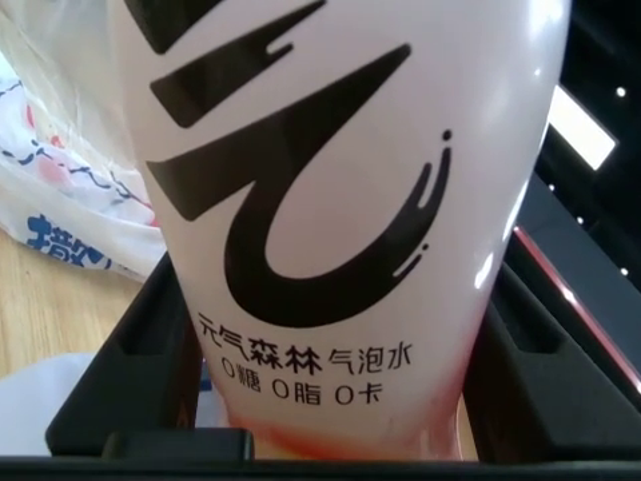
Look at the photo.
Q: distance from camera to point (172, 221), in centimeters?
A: It's roughly 6.7cm from the lens.
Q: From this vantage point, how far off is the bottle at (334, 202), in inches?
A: Roughly 2.3in.
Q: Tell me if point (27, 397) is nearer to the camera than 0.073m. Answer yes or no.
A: no
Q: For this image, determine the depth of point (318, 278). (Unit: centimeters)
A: It's roughly 6.4cm from the lens.
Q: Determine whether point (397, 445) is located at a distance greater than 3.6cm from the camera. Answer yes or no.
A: yes
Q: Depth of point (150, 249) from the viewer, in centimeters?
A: I'd estimate 23.6cm.
